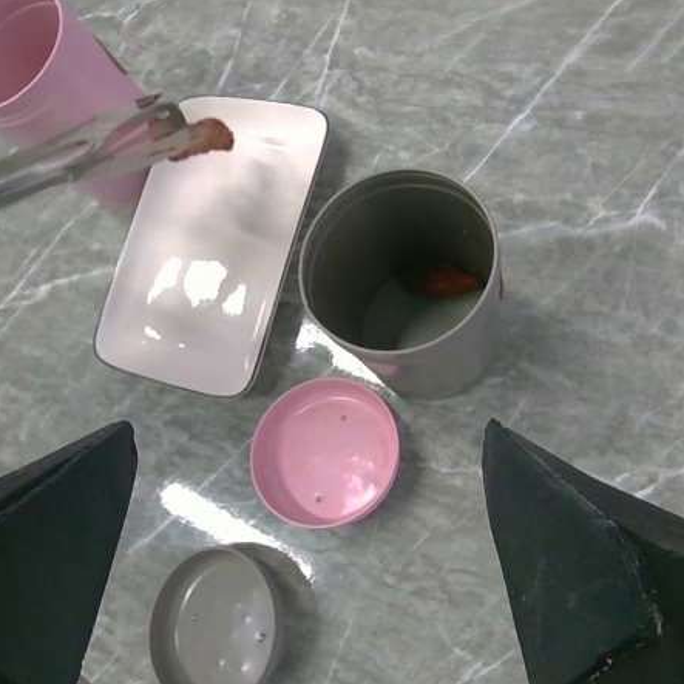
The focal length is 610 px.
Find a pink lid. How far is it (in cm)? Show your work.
Pixel: (326, 443)
Edges: (325, 379), (325, 527)
Apparent size = 527 - 379 = 148 px
Physical size ≈ 10.9 cm
Depth = focal length * physical size / apparent size = 610 * 10.9 / 148 = 44.9 cm
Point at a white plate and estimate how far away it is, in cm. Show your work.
Pixel: (189, 308)
Edges: (167, 382), (253, 100)
Apparent size = sqrt((253 - 167)^2 + (382 - 100)^2) = 295 px
Physical size ≈ 25.0 cm
Depth = focal length * physical size / apparent size = 610 * 25.0 / 295 = 51.7 cm
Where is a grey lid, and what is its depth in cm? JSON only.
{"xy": [216, 621], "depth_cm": 45.9}
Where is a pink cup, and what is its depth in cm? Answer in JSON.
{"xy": [42, 76], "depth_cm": 41.9}
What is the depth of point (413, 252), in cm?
42.6
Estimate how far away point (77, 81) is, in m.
0.443
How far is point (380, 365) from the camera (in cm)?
33.6
